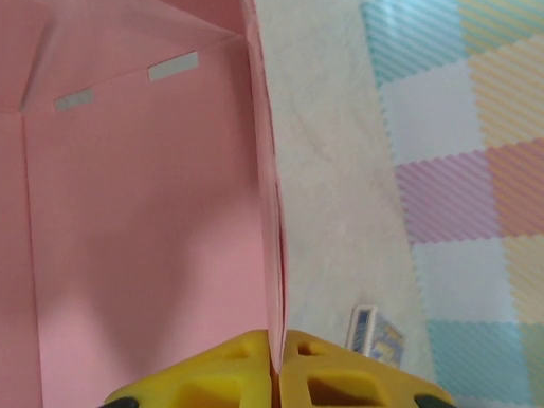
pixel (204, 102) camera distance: 0.119 m.
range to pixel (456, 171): 0.410 m.
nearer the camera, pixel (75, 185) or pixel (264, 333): Pixel (264, 333).
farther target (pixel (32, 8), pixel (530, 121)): Pixel (530, 121).
